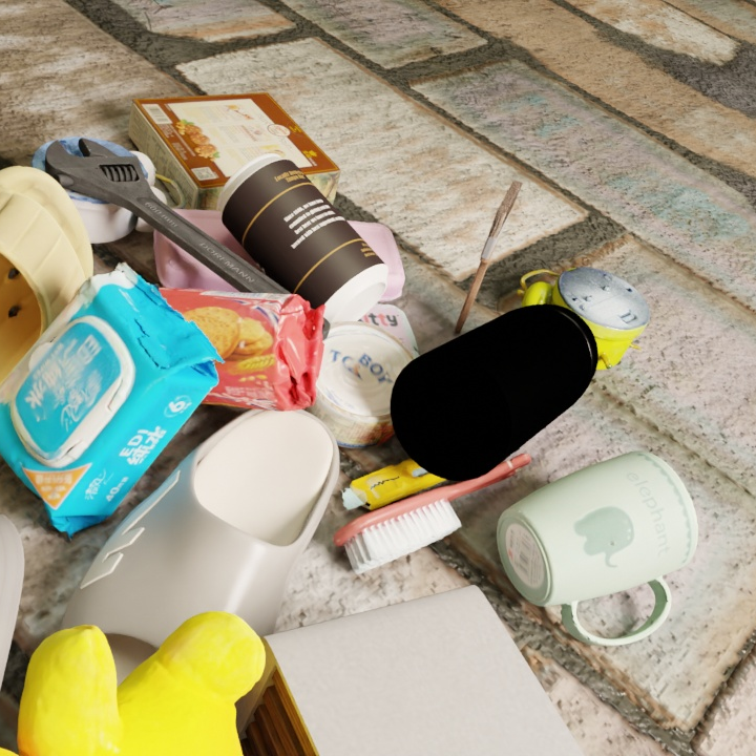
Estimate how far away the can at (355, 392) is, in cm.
68.1
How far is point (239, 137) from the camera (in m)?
0.856
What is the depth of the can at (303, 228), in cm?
71.2
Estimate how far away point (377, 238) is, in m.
0.734
